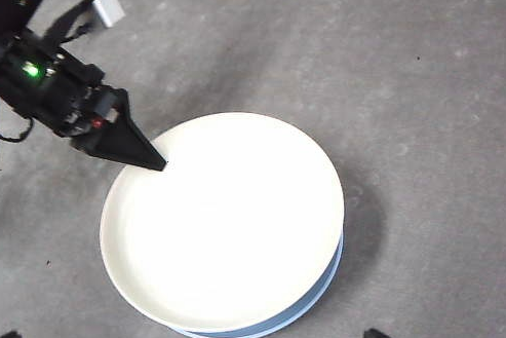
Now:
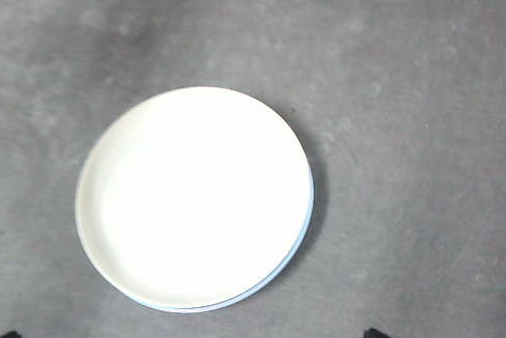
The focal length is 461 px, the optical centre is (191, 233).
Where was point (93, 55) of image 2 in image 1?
[143, 109]
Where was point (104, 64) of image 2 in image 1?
[152, 116]
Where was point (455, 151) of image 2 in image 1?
[478, 209]
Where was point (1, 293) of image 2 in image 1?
[43, 318]
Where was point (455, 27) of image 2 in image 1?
[478, 97]
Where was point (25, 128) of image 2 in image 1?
[76, 170]
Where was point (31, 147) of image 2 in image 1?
[81, 186]
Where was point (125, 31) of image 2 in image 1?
[173, 89]
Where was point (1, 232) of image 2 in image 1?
[48, 262]
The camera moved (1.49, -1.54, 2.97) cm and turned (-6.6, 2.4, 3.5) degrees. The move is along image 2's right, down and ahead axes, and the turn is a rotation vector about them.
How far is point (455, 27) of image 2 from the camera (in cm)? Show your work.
In image 1: (478, 97)
Lens distortion: small
Corrected for the turn = (478, 97) rotated by (6.6, -2.4, -3.5) degrees = (453, 24)
Shift in y = 24 - 27 = -3 px, too small to triangulate
Depth ≈ 42.0 cm
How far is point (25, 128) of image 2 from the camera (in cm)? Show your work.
In image 1: (76, 170)
Lens distortion: small
Corrected for the turn = (76, 170) rotated by (6.6, -2.4, -3.5) degrees = (47, 122)
Shift in x = 47 - 25 = 22 px
Pixels from centre = 47 - 191 = -144 px
Depth = (focal length * move right - pixels from centre * move ahead) / shift = (461 * 1.49 - (-144) * 2.97) / 22 = (686.89 - (-427.68)) / 22 = 1114.57 / 22 = 50.7 cm
